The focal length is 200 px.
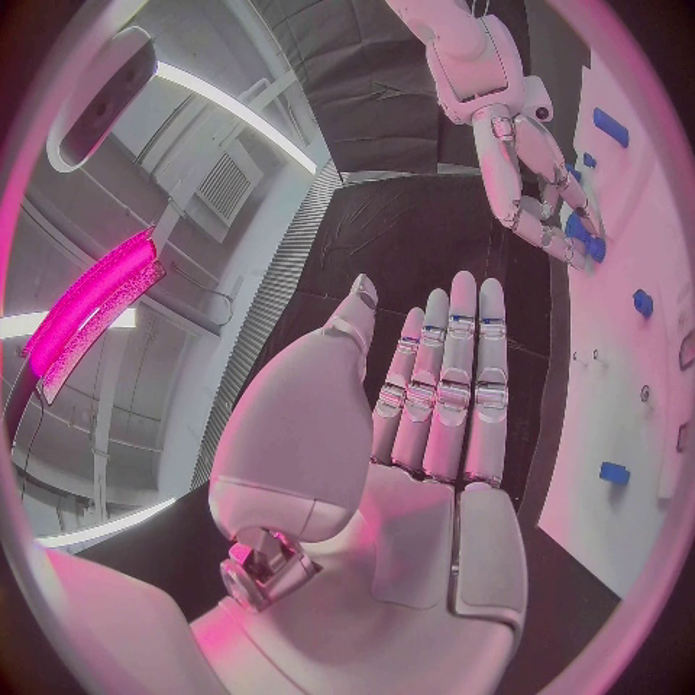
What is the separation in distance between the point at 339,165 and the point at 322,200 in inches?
12.38

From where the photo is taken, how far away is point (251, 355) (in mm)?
1256

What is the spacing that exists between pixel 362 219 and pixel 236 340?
3.882 feet

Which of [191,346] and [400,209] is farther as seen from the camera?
[191,346]

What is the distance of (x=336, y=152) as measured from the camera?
1.10 meters

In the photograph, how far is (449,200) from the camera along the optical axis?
2.728 feet

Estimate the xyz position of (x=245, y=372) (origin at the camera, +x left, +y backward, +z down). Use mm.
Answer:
(729, -1232, 124)

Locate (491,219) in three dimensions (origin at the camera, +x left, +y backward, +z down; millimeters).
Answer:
(-651, -692, -486)

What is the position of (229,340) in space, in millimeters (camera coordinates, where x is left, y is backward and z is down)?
(1002, -1432, -62)

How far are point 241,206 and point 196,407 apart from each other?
156.1 centimetres

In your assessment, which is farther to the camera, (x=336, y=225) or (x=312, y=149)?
(x=312, y=149)

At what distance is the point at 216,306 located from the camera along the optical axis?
1.60 meters

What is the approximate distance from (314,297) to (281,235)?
33.32 inches

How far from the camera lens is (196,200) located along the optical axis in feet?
4.09

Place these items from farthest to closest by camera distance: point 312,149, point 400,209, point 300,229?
point 312,149, point 300,229, point 400,209

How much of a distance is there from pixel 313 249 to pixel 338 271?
315 mm

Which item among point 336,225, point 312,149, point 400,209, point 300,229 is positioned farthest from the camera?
point 312,149

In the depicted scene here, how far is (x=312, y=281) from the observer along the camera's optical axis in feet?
3.82

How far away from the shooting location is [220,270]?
1.68 m

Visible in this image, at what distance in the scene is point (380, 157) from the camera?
40.03 inches

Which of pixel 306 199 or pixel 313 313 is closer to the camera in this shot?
pixel 313 313

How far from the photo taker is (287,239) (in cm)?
149.8

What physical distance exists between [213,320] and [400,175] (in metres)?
1.82
